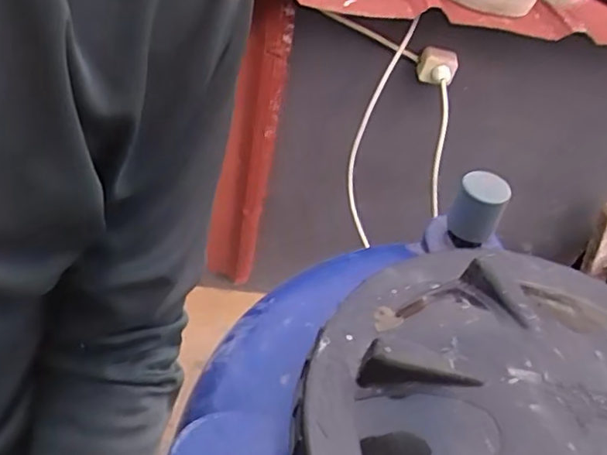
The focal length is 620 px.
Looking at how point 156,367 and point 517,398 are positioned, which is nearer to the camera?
point 156,367

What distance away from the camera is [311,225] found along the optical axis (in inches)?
54.02

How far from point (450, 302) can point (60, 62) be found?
45.3 centimetres

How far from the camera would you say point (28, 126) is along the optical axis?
0.721ft

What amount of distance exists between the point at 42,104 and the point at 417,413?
0.409 metres

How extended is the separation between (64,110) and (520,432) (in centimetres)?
40.2

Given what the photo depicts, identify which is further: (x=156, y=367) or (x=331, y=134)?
(x=331, y=134)

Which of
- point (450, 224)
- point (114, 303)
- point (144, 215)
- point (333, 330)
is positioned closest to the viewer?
point (144, 215)

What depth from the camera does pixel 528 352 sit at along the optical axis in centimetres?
51.4

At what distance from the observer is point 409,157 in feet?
4.022

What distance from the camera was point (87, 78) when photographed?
0.766 feet

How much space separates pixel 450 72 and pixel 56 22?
3.415 ft

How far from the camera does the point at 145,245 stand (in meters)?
0.326

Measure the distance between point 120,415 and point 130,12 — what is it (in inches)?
9.56

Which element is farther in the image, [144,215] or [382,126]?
[382,126]

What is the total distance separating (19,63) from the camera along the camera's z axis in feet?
0.686

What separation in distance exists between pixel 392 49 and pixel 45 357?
93.4 cm

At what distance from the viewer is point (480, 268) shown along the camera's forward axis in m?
0.609

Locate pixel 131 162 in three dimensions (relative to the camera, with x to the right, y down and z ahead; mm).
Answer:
(-76, -28, 273)

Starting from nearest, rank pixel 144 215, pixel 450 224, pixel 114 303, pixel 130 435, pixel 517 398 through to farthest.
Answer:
pixel 144 215
pixel 114 303
pixel 130 435
pixel 517 398
pixel 450 224

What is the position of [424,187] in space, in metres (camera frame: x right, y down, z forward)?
(0.240, -0.079, 1.228)

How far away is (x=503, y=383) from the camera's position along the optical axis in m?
0.501

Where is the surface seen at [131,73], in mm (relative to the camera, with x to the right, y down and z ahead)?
(-68, -61, 245)
